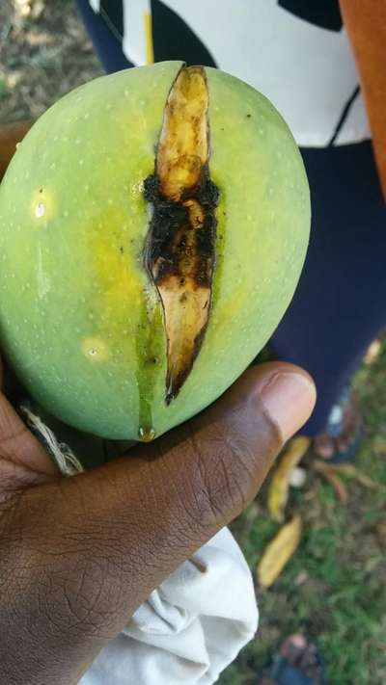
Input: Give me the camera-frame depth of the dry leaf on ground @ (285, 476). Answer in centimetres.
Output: It's roughly 103.8 centimetres from the lens.
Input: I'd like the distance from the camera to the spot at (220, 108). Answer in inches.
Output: The depth is 21.4 inches.
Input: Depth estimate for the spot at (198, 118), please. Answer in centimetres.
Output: Maybe 54.2 centimetres.
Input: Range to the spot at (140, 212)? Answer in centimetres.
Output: It's about 53.3 centimetres away.
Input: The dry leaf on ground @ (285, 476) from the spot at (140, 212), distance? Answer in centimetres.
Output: roughly 55.1 centimetres
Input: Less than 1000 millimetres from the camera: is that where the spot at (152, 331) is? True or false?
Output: True
